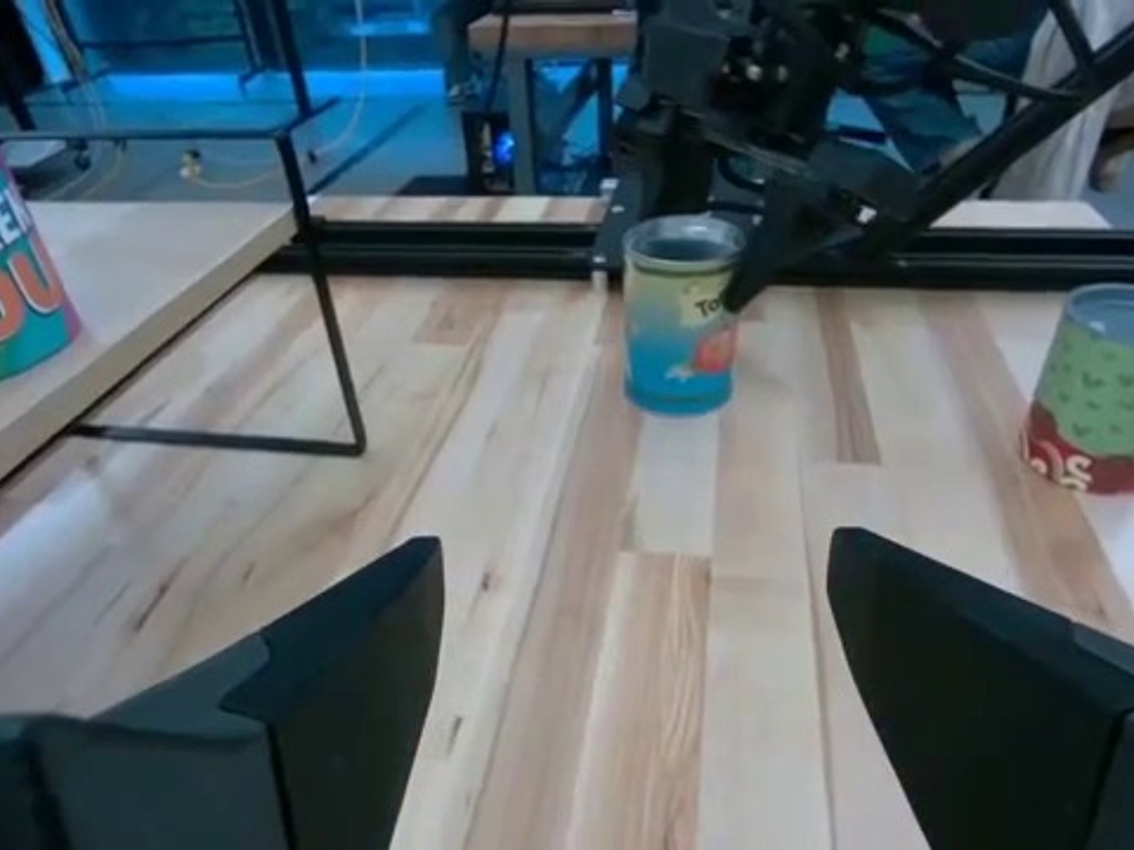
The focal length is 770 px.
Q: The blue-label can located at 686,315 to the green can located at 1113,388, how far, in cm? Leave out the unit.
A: 20.5
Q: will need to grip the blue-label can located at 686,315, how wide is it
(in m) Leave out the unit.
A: 0.059
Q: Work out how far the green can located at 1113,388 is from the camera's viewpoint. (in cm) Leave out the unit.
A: 35.4
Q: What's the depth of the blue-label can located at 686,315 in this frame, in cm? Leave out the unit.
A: 41.7
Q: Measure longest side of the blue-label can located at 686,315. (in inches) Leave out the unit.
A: 4.5
